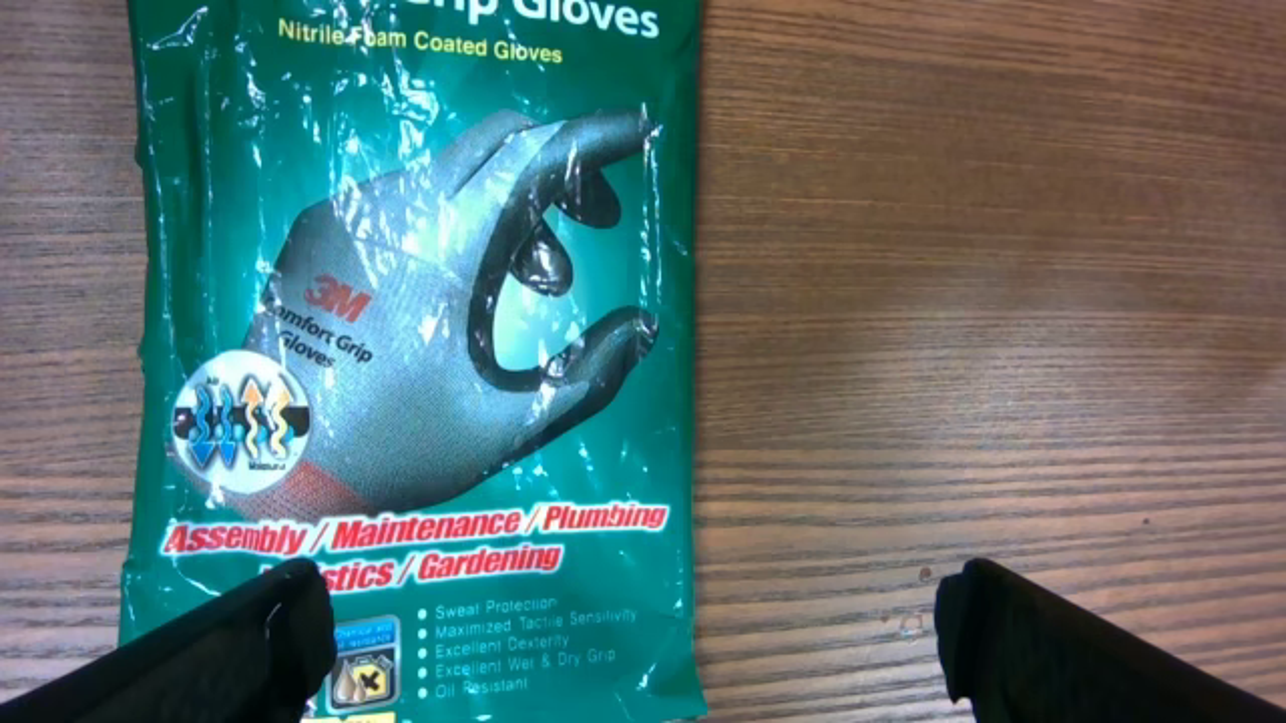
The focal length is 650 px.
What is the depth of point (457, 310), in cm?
15.7
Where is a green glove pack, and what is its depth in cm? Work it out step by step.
Location: (416, 157)
Opposite edges: (143, 361), (692, 361)
Size in the image = 692 − 143 = 549 px
Actual size ≈ 12.9 cm
Distance = focal length × actual size ÷ size in the image = 650 × 12.9 ÷ 549 = 15.3 cm
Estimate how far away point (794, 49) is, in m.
0.195
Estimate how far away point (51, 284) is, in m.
0.150
